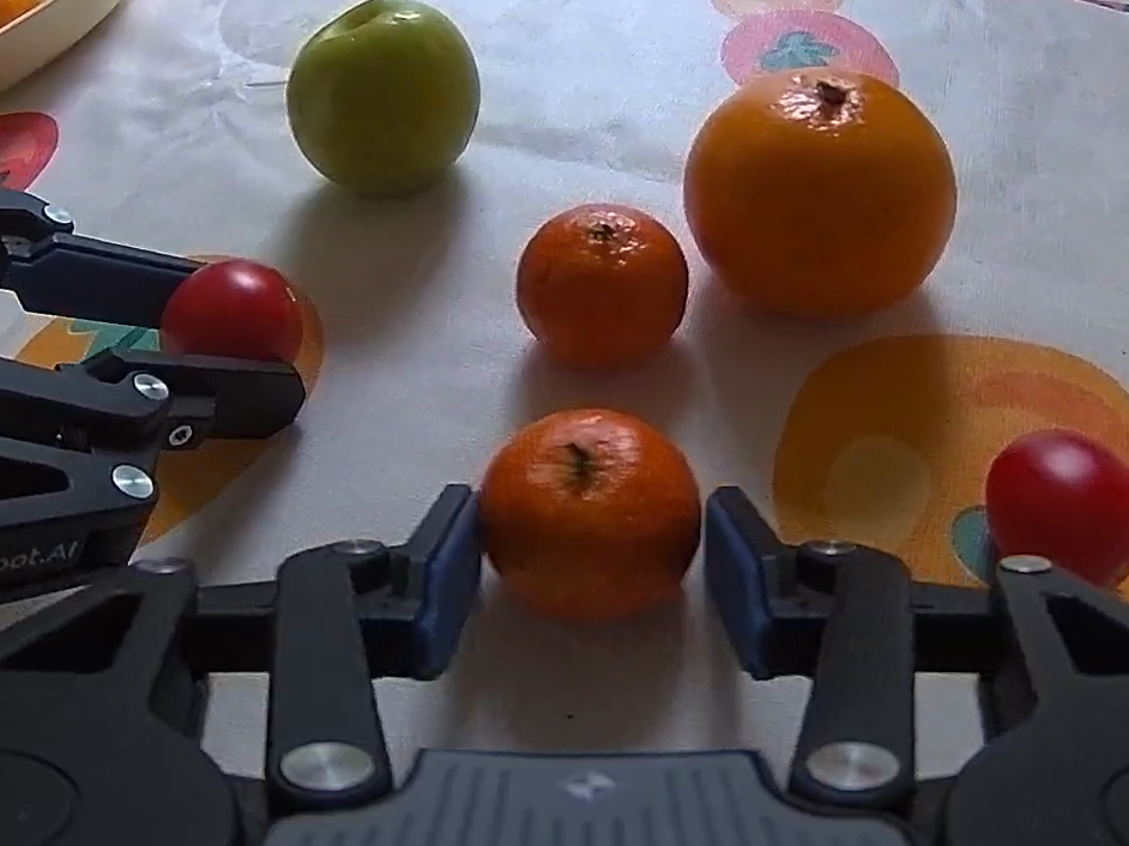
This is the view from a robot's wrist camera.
**Answer true or false: the green apple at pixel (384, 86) is to the right of the orange at pixel (823, 194).**
false

**For the green apple to be deleted by the crop, which half of the frame should be trimmed off, left or right?**
left

**Relative to the orange at pixel (823, 194), is the camera's pointing error a rightward one?**
no

